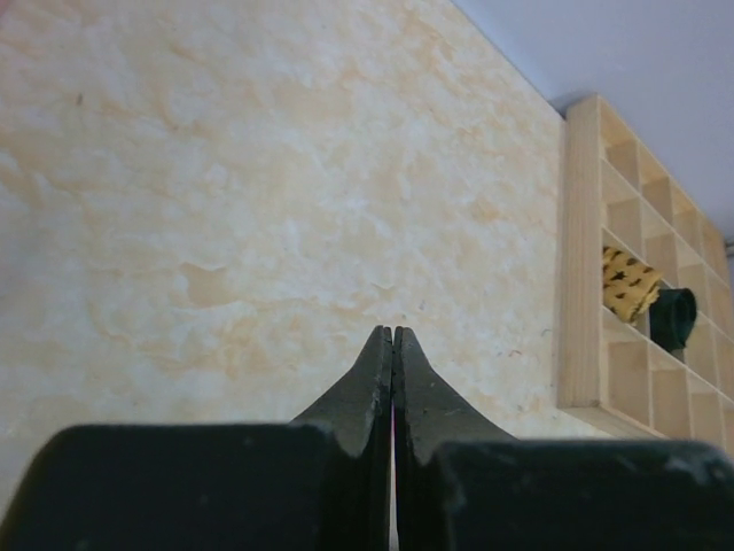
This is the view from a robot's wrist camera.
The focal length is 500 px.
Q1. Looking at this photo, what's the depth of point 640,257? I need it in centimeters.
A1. 64.5 centimeters

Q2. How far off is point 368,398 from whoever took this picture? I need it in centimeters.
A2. 9.1 centimeters

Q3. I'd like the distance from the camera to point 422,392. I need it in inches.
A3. 3.7 inches

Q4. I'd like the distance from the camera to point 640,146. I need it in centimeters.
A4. 73.8 centimeters

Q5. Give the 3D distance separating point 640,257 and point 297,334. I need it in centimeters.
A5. 51.2 centimeters

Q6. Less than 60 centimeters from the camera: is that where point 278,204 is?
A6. yes

